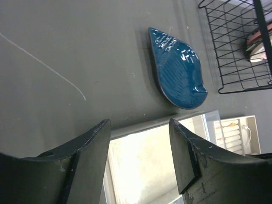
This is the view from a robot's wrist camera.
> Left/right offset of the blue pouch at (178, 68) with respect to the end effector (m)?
Right 0.096 m.
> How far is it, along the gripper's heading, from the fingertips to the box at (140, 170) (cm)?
1.1 cm.
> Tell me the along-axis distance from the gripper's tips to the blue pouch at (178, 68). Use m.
0.245 m.
